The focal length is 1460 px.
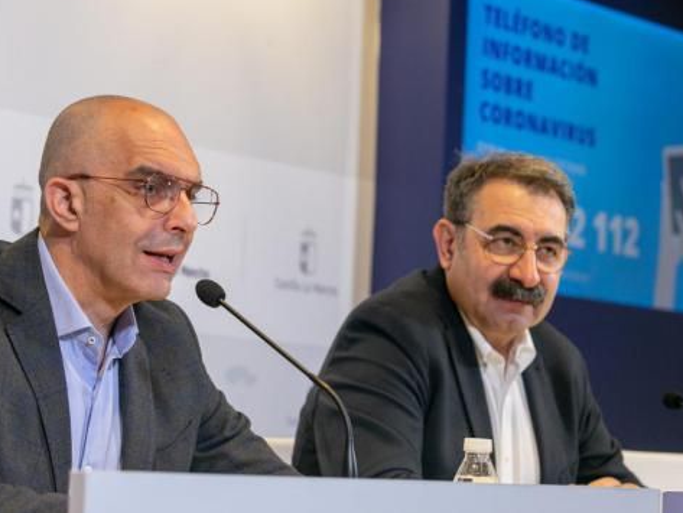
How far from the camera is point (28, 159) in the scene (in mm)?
4021

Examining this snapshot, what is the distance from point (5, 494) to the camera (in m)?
1.99

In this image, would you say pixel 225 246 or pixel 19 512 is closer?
pixel 19 512

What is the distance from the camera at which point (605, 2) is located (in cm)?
571

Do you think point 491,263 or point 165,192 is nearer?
point 165,192

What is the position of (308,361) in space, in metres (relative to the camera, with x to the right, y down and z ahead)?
(-0.11, 0.35, 4.81)

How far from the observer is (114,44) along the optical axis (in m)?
4.29

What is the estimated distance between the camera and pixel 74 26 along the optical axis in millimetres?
4187

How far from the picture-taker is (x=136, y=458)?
2.58 meters

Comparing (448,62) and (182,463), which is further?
(448,62)

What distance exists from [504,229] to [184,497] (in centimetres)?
216

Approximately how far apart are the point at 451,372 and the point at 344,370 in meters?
0.24

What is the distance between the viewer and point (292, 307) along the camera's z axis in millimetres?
4768

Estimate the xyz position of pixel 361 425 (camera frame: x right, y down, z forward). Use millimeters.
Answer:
(43, 363, 3136)

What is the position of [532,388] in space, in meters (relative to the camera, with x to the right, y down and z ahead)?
(0.45, 0.31, 3.46)

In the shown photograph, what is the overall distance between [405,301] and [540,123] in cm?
217

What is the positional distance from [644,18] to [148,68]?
2.36m

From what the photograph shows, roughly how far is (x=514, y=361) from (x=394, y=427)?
1.51 ft

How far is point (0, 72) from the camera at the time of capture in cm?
399

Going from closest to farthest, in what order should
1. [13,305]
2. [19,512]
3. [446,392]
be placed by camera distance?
[19,512] → [13,305] → [446,392]

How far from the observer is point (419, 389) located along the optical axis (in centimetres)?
324

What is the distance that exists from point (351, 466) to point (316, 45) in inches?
107

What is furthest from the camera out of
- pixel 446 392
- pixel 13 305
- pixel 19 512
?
pixel 446 392
